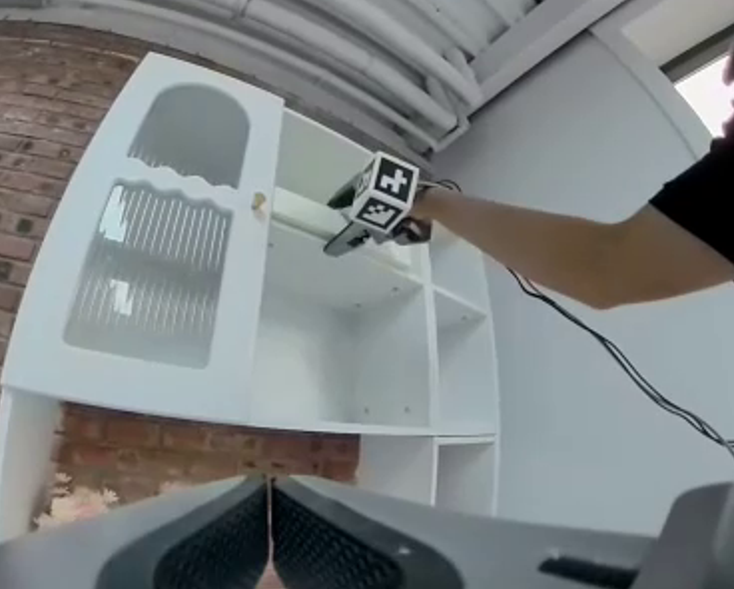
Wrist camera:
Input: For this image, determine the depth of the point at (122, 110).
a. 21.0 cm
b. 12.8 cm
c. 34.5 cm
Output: c
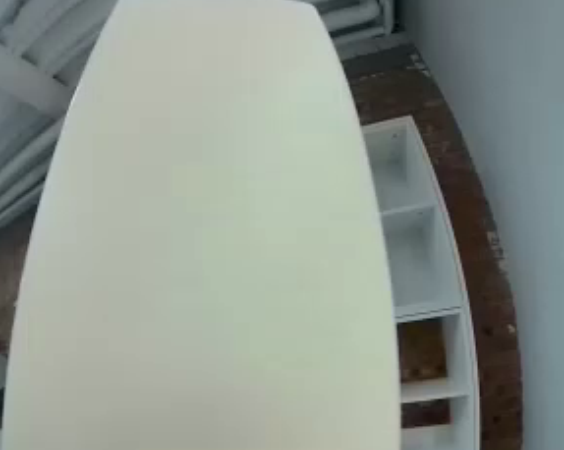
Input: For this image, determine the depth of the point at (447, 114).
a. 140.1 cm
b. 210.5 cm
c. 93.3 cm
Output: a
